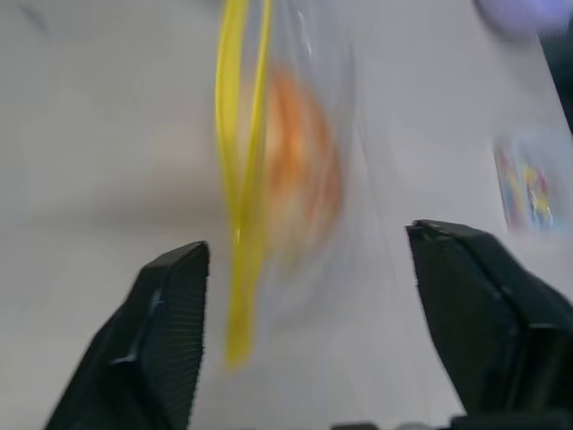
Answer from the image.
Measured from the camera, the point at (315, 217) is 24.9 cm away.
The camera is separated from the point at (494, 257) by 7.0 cm.
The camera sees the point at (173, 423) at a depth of 6.8 cm.
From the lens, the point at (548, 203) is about 42.3 cm away.
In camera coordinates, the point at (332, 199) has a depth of 26.1 cm.
